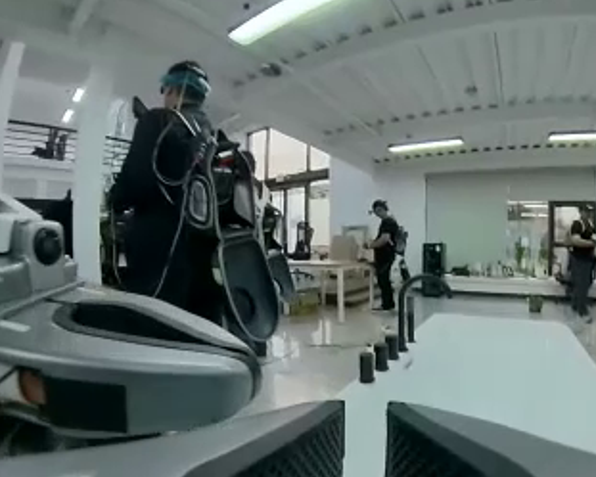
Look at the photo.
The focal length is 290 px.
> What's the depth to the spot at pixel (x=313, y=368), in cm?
203.4 centimetres
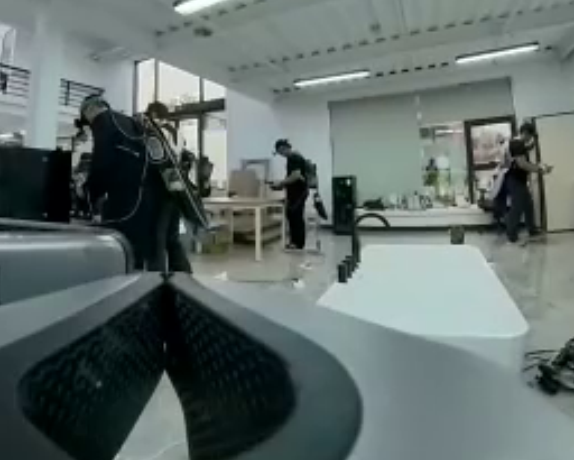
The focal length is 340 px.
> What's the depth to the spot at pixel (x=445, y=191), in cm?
569.3 centimetres
